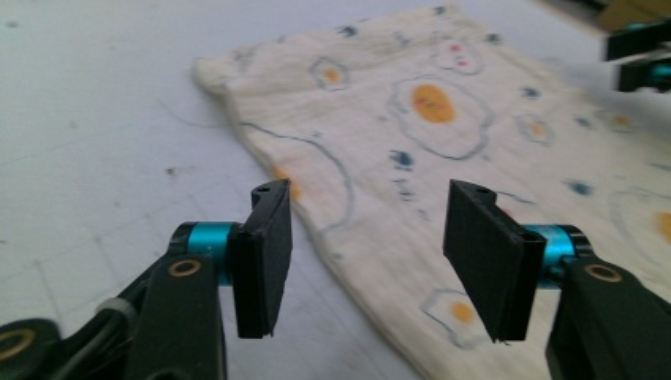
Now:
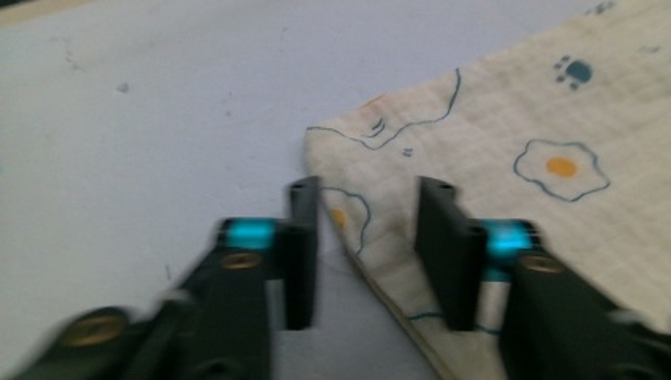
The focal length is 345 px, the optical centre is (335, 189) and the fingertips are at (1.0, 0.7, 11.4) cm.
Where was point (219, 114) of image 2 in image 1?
[102, 51]
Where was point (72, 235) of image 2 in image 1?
out of view
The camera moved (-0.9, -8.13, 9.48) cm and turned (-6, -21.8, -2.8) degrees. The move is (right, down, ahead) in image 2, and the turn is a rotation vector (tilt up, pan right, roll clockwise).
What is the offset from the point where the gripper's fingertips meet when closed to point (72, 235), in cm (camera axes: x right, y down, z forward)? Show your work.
Same point in image 1: out of view, so can't triangulate
Depth ≈ 12.3 cm
Right of the camera = (x − centre x) × depth / focal length = (72 − 335) × 12.3 / 345 = -9.4 cm
Down from the camera = (y − centre y) × depth / focal length = (235 − 189) × 12.3 / 345 = 1.6 cm
Offset = (right, down, depth) − fingertips = (-9.4, 1.6, 12.3) − (1.0, 0.7, 11.4) = (-10.4, 0.9, 0.9) cm
Would closing now pinch that exact spot? no
